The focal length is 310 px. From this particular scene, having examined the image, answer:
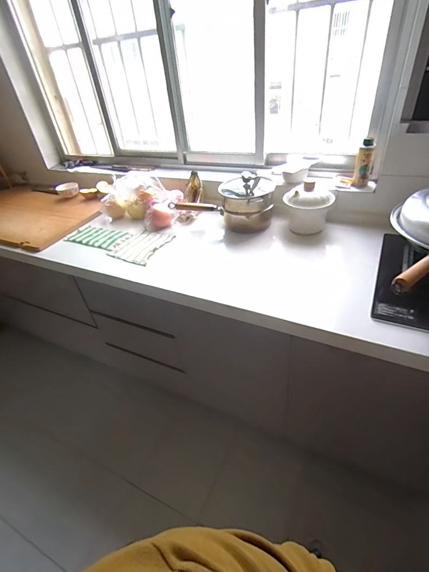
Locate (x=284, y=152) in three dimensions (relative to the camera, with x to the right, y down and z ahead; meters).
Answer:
(0.313, -0.595, 1.362)

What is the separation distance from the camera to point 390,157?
1035 mm

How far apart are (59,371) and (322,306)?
5.038ft

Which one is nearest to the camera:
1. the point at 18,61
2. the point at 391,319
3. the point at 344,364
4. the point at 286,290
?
the point at 391,319

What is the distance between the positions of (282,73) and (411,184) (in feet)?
2.123

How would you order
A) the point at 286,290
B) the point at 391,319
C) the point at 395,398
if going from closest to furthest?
the point at 391,319 < the point at 395,398 < the point at 286,290

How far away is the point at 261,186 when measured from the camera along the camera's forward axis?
1244 mm

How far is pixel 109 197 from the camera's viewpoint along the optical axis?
1445mm

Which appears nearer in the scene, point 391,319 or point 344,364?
point 391,319

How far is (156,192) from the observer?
1.399 metres

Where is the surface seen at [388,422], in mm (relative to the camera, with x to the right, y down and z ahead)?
(587, 459, 1030)

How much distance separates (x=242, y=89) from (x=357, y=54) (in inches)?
28.10

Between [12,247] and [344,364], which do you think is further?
[12,247]

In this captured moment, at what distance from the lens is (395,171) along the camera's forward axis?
105.0 cm

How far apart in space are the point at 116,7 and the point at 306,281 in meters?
1.656

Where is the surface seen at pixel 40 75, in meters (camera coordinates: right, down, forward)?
(-0.889, -1.081, 1.566)

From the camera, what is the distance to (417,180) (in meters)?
1.035

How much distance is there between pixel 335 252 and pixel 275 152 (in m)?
0.538

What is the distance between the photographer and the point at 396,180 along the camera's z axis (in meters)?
1.063

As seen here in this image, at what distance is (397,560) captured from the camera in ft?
2.828

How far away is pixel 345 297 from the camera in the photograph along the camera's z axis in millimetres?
1167

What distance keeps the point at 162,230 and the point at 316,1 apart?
0.998 metres

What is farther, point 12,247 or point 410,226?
point 12,247
